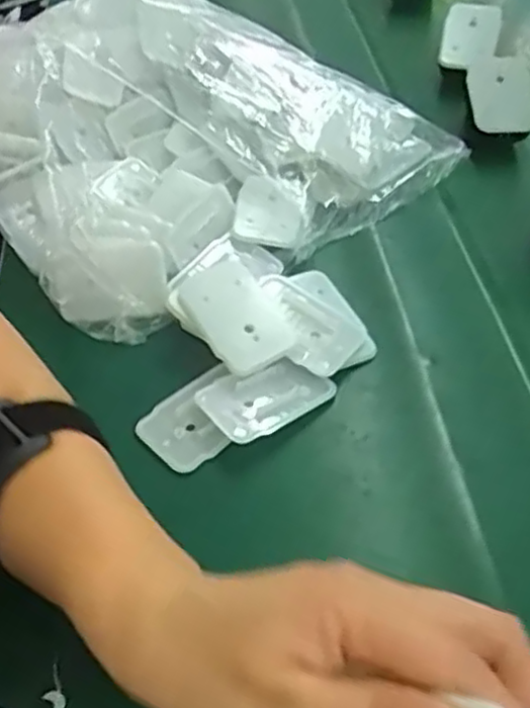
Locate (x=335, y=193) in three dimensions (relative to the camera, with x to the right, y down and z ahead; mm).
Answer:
(45, -103, 472)

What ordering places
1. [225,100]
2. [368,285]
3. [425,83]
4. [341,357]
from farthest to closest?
[425,83] > [225,100] > [368,285] > [341,357]

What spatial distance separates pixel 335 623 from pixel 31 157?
1.280 ft

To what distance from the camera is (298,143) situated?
48.1cm

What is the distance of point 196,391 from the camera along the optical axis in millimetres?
375

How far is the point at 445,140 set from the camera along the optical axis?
18.84 inches

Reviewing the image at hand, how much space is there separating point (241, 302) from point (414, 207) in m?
0.149

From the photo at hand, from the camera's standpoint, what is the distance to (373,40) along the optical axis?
703 mm

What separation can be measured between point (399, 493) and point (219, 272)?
0.516 feet

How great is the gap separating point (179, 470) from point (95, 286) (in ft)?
0.417

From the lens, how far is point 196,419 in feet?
1.241

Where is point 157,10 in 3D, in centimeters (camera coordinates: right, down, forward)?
(-8.1, -25.8, 54.9)

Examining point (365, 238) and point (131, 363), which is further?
point (365, 238)

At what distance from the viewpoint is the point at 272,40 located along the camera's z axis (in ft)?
1.742

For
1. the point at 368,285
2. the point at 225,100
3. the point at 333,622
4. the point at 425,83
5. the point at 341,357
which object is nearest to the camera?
the point at 333,622

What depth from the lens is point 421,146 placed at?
1.590ft

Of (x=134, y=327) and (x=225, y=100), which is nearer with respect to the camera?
(x=134, y=327)

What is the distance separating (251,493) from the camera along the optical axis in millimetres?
356

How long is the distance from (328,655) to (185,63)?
16.51 inches

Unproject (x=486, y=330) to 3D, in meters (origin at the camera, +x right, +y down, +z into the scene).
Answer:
(0.148, -0.016, 0.497)

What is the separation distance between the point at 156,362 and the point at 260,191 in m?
0.137

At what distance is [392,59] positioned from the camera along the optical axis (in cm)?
67.2

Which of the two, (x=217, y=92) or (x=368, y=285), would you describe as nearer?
(x=368, y=285)
